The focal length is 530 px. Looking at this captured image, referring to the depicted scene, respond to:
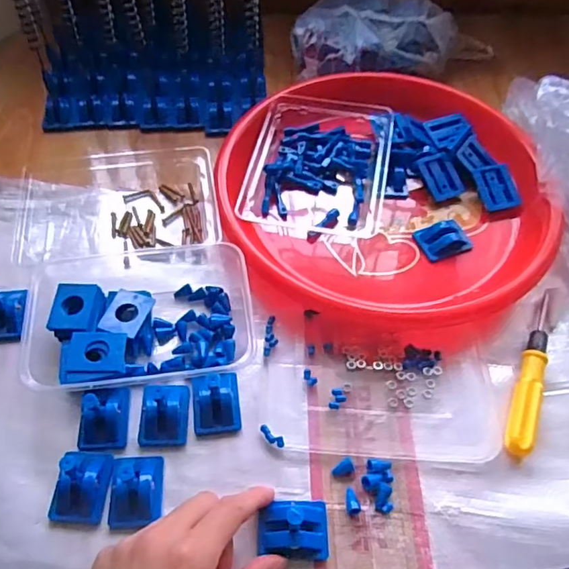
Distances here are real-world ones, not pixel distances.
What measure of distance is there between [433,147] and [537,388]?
25.4cm

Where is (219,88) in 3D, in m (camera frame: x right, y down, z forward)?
(-0.071, -0.212, 0.565)

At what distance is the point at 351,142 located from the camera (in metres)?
0.53

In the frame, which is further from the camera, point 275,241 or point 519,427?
point 275,241

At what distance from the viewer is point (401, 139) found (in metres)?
0.54

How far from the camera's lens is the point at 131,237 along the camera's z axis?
47.2cm

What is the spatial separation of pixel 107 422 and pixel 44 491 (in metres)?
0.06

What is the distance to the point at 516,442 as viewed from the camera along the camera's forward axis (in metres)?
0.37

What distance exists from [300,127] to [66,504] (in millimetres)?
400

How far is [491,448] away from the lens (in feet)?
1.23

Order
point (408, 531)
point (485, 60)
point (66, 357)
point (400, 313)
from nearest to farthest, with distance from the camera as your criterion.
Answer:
point (408, 531) < point (66, 357) < point (400, 313) < point (485, 60)

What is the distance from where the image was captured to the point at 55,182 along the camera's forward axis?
50.2 cm

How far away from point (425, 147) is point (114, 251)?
318 millimetres

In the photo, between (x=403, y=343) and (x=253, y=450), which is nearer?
(x=253, y=450)

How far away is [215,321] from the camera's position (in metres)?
0.42

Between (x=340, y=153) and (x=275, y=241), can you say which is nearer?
(x=275, y=241)

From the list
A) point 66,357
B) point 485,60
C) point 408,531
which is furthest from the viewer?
point 485,60

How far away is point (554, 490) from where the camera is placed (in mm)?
363

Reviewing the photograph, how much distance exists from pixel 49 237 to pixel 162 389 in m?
0.19

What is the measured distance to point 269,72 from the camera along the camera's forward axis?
623 mm

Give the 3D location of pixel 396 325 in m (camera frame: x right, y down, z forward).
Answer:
(0.089, 0.032, 0.424)

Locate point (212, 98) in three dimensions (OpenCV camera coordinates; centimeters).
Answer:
(-7.8, -20.1, 56.2)

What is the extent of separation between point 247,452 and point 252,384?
50 millimetres
